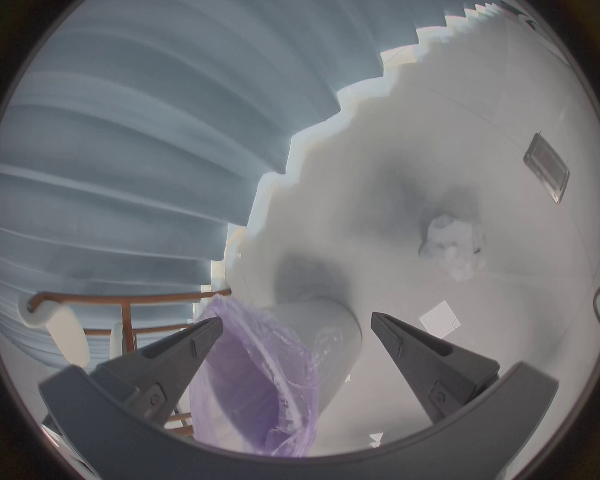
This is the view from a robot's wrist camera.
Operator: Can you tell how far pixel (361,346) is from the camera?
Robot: 287 mm
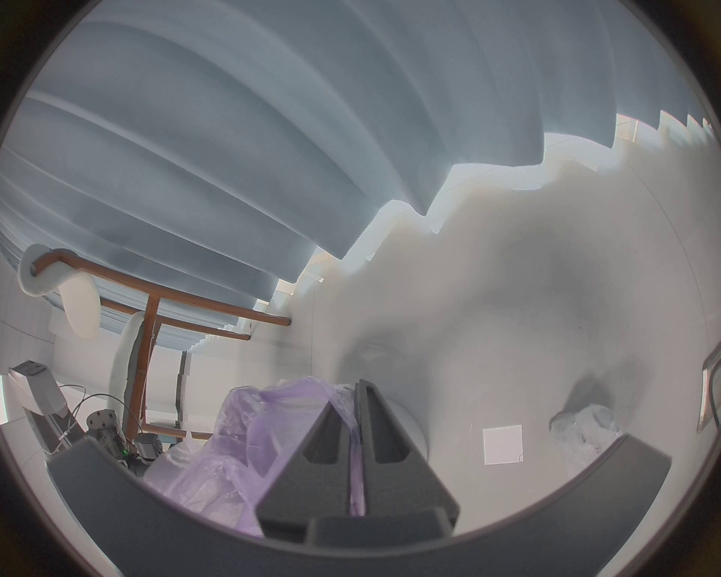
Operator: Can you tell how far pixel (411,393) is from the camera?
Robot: 290 mm
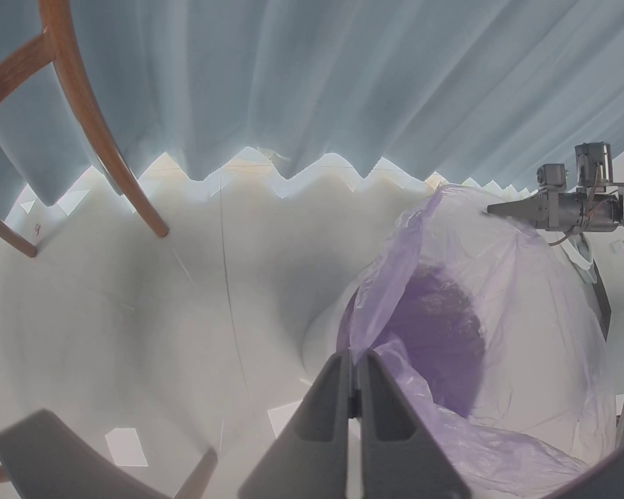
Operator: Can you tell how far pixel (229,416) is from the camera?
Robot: 317 mm
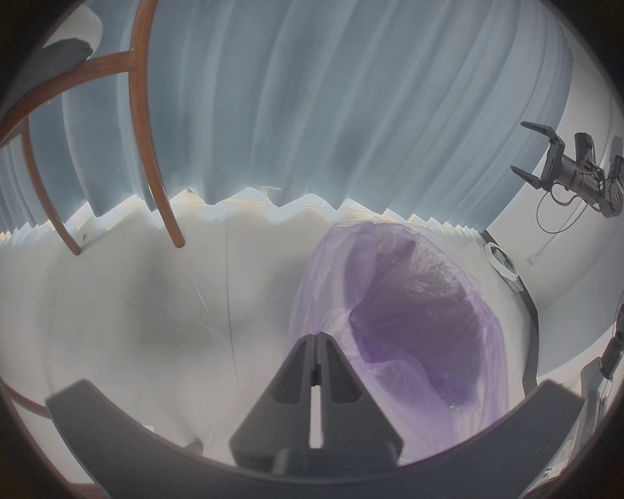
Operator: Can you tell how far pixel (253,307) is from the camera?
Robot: 318 mm
